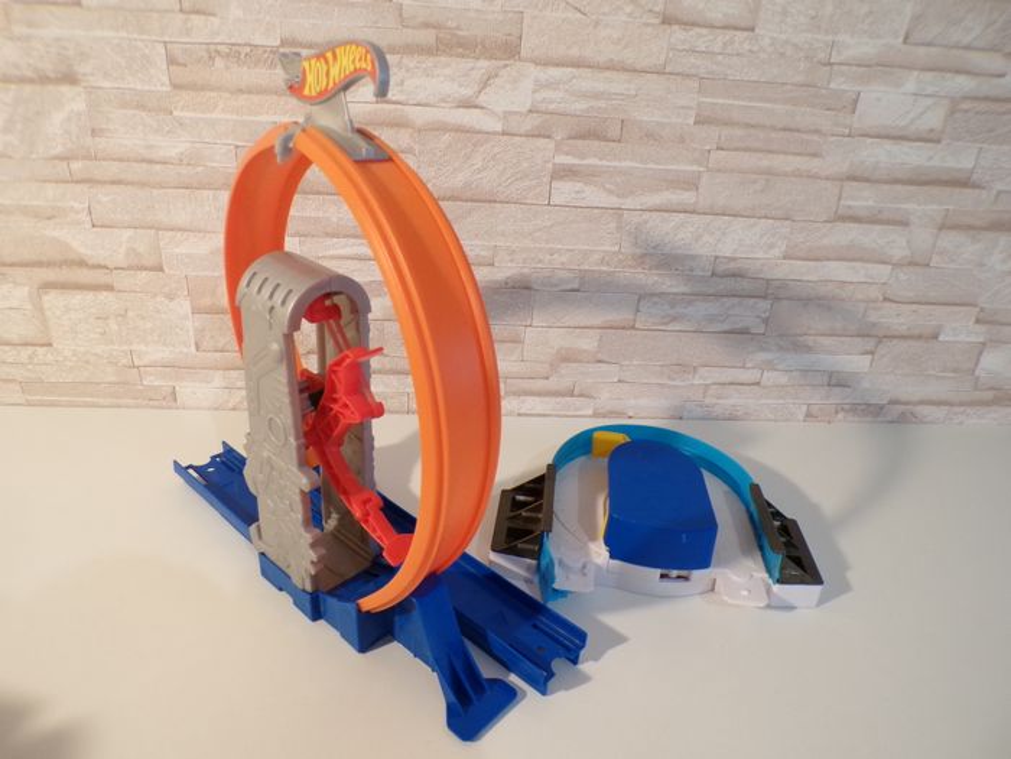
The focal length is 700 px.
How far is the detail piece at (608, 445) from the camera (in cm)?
55.1
